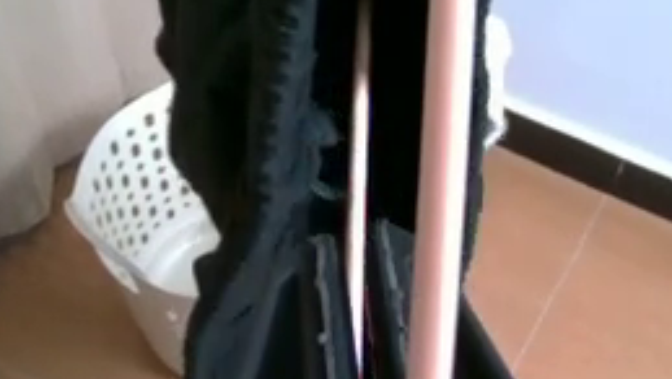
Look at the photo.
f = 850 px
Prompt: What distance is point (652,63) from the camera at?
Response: The z-distance from the camera to point (652,63) is 134.2 centimeters.

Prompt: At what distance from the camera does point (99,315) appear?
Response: The range from the camera to point (99,315) is 135.2 centimeters.

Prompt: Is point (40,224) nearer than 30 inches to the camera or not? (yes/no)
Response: no

